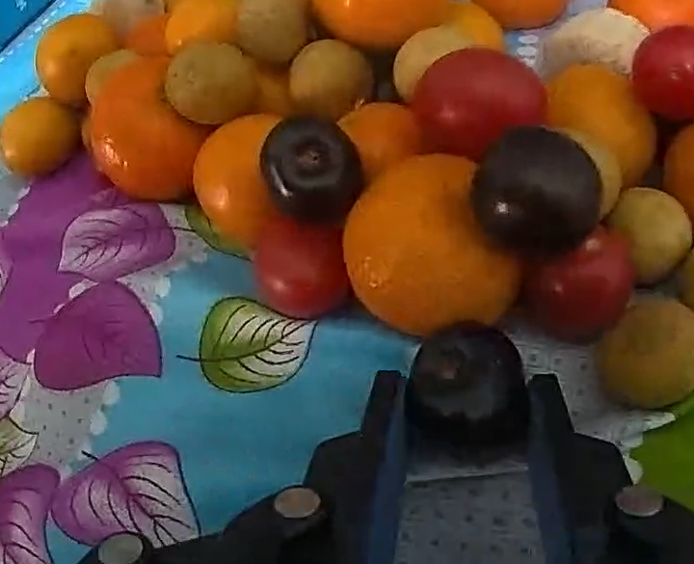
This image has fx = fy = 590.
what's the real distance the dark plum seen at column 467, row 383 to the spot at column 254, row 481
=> 5 cm
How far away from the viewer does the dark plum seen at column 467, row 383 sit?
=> 11 cm
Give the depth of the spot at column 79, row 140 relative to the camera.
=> 23 cm
